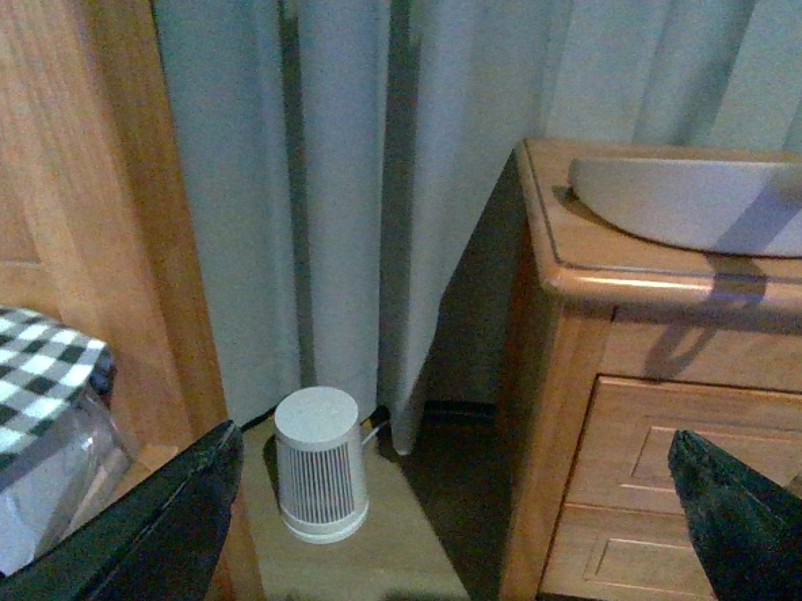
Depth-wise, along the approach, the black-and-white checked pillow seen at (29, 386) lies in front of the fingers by 5.7 inches.
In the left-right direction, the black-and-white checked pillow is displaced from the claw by 7.9 inches left.
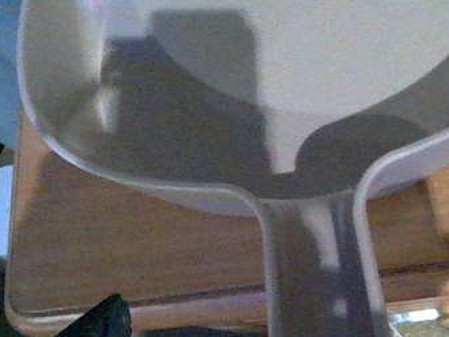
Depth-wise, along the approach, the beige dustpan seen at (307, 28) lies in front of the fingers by 7.0 inches.
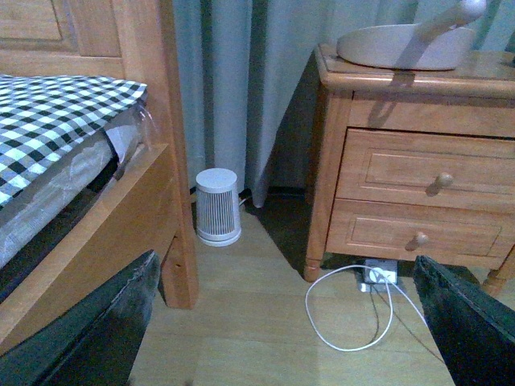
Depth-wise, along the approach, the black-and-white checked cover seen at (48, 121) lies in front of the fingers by 8.3 inches.
